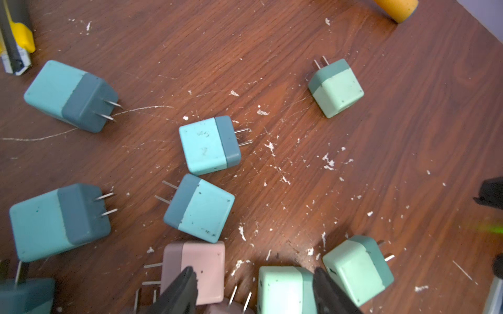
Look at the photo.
When the teal plug at (200,206) and the teal-blue plug at (74,96) are compared, the object farther from the robot's fingertips is the teal-blue plug.
Measured along the camera's axes, the move that sends the teal-blue plug at (74,96) to where the mint green cube-shaped plastic plug at (336,89) is comes to 228 millimetres to the right, 23 millimetres up and 44 millimetres forward.
